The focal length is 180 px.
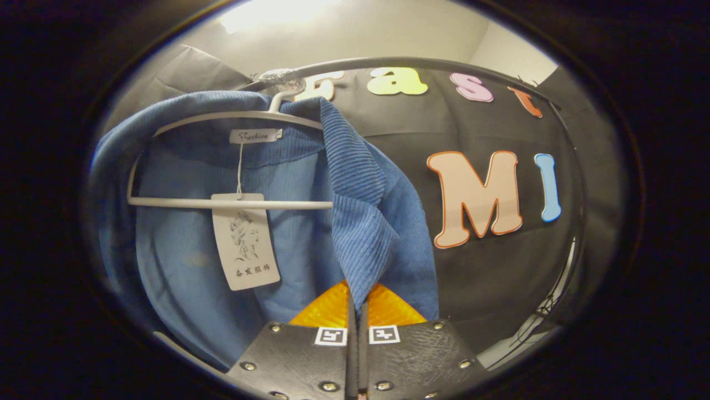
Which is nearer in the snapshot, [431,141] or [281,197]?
[281,197]

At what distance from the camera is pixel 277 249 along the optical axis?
0.473 ft

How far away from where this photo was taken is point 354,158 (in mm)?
133

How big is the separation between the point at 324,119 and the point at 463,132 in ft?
1.77

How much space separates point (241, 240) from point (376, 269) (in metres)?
0.11

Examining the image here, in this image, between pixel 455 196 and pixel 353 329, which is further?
pixel 455 196

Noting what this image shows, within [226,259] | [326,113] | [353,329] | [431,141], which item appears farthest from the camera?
[431,141]

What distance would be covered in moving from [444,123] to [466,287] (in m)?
0.60

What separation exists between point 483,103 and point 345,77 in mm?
605

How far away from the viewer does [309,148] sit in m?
0.16

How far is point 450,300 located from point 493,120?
0.75m

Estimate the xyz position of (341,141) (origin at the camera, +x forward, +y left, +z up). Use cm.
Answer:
(13.1, 1.1, 5.6)

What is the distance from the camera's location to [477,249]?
1.398 ft

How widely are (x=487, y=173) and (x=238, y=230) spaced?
606 millimetres

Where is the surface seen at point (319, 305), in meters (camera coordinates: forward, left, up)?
(0.092, 0.023, -0.071)

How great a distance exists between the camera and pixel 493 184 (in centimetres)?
42.6

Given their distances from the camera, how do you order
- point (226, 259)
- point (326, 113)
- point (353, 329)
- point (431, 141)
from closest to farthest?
point (353, 329), point (226, 259), point (326, 113), point (431, 141)

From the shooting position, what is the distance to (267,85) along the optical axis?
0.15m

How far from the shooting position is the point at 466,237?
0.44 metres

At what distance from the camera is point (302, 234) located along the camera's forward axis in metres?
0.15

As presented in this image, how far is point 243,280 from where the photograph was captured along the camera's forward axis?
115 millimetres

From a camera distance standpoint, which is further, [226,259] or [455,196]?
[455,196]

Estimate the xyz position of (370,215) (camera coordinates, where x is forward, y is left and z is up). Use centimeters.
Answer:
(13.1, -1.1, -0.9)
